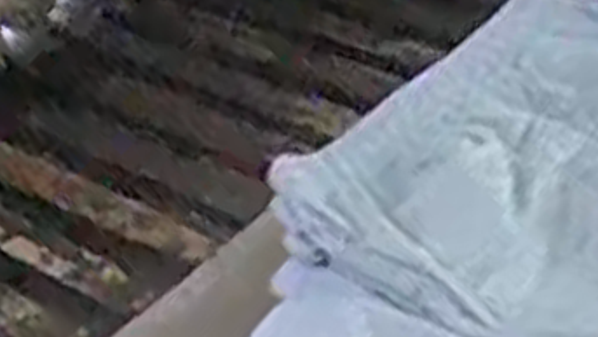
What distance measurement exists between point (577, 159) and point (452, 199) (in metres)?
0.094

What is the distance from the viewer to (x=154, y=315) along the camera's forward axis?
202.8 cm

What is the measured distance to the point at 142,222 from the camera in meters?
2.457

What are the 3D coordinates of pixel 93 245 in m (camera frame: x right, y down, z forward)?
(-0.383, 0.144, 2.480)

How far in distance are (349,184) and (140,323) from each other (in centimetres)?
118.6

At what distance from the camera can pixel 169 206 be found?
257.6 centimetres

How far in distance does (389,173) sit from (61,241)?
65.55 inches

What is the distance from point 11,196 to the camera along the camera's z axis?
258.2 cm

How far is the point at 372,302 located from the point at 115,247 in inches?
64.11

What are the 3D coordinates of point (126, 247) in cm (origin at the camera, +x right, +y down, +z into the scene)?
(-31.4, 14.4, 241.6)

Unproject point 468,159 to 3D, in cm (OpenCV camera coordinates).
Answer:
(11.9, -0.6, 91.1)

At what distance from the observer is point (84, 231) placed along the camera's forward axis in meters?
2.551

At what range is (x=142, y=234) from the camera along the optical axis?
7.943ft

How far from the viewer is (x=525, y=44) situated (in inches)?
39.05

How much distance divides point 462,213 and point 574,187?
0.079 m

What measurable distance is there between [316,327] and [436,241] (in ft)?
0.322

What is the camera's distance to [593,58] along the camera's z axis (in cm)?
96.8

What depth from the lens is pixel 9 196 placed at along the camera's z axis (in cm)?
258.2
